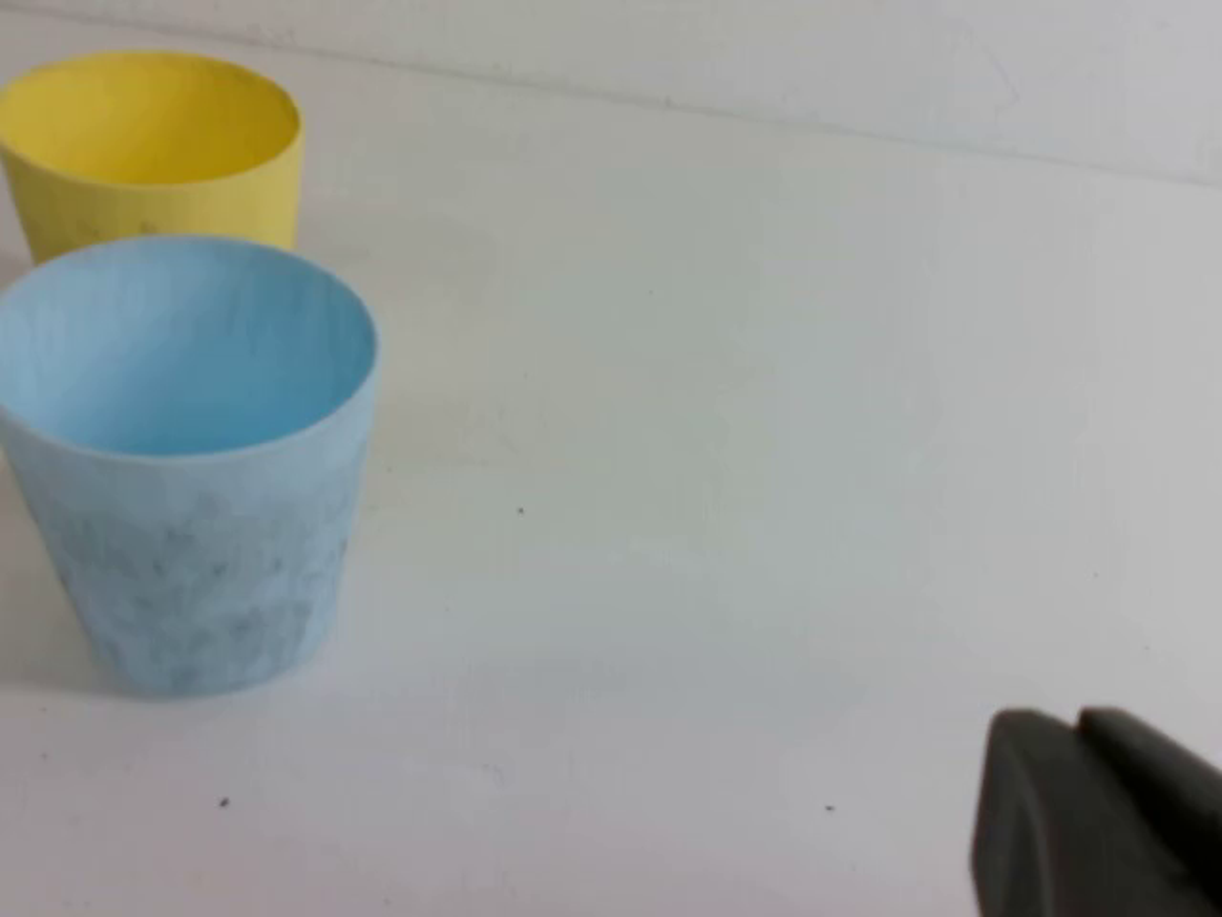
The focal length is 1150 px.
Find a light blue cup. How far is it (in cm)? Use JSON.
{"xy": [184, 461], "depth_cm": 21.3}
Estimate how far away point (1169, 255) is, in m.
0.543
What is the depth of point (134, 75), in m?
0.334
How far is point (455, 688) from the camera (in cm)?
29.4
